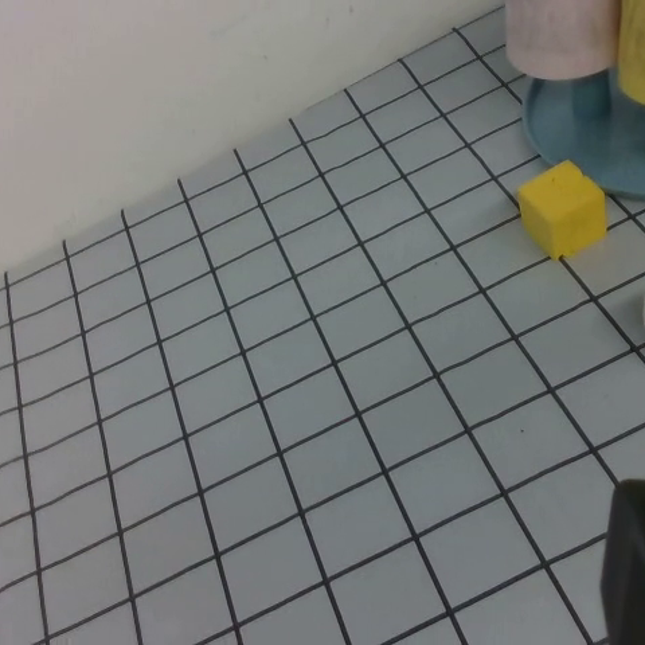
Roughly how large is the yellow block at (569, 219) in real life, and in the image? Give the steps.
Actual span ~ 4.9 cm
Edge pixels: (543, 173), (585, 246)
Span in pixels = sqrt((585 - 543)**2 + (246 - 173)**2) = 84 px
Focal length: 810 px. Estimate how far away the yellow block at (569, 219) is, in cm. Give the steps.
Distance = focal length * actual span / span in pixels = 810 * 4.9 / 84 = 47.3 cm
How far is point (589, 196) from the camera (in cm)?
46.1
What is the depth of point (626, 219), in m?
0.49
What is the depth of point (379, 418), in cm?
45.0
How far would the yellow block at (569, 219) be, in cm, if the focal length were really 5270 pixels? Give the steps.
Distance = focal length * actual span / span in pixels = 5270 * 4.9 / 84 = 307.4 cm
